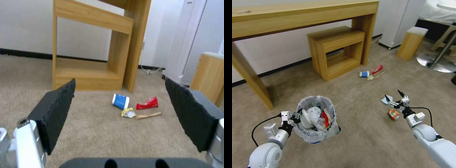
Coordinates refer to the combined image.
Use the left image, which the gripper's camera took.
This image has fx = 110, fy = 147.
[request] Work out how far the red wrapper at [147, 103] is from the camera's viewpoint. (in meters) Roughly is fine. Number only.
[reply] 1.0
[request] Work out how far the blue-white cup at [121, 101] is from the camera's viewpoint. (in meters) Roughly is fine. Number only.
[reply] 0.8
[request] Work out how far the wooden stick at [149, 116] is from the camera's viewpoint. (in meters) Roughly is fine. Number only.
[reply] 0.9
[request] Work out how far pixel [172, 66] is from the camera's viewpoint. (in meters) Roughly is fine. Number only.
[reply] 1.5
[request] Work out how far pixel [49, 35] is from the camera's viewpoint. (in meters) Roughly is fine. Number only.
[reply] 1.3
